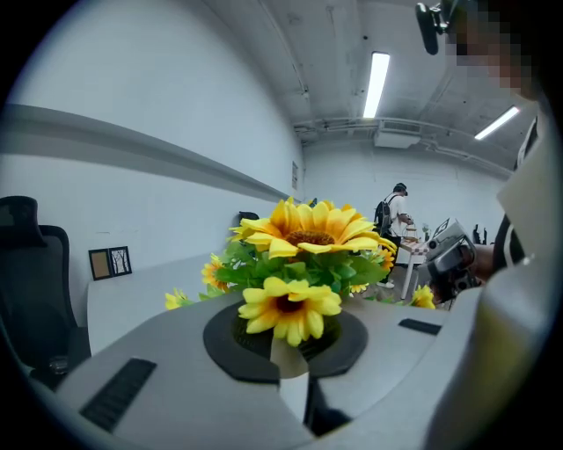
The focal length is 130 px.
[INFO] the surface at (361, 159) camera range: 264.1cm
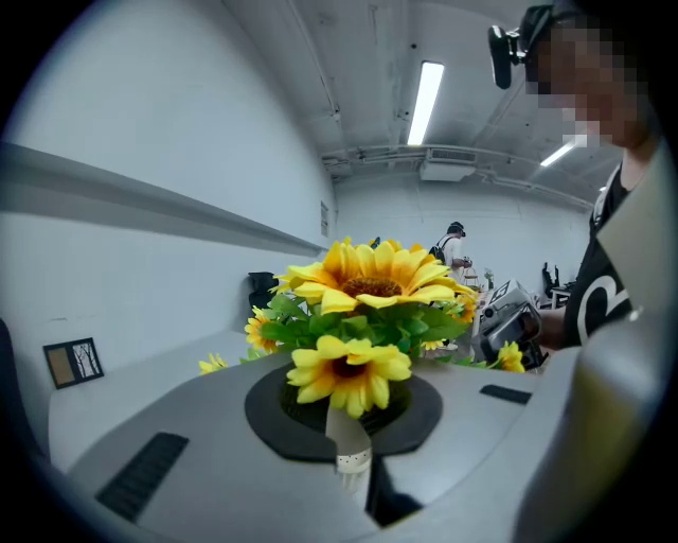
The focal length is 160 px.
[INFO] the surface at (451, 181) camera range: 258.7cm
